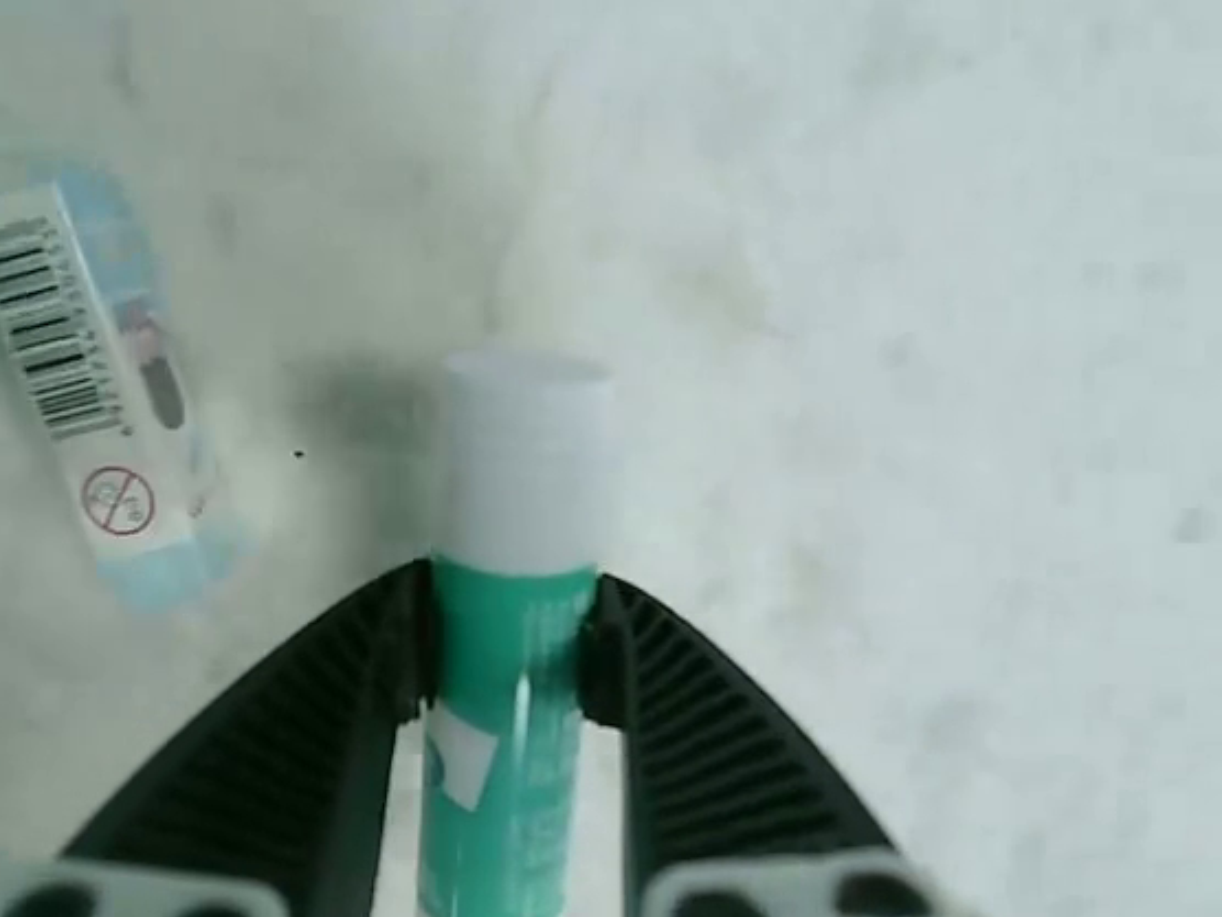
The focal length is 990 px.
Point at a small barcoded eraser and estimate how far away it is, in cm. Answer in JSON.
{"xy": [58, 249], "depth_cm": 12.8}
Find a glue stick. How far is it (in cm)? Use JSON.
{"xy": [526, 460], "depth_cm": 11.6}
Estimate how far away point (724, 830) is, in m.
0.086
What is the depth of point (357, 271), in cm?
14.2
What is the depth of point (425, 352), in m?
0.146
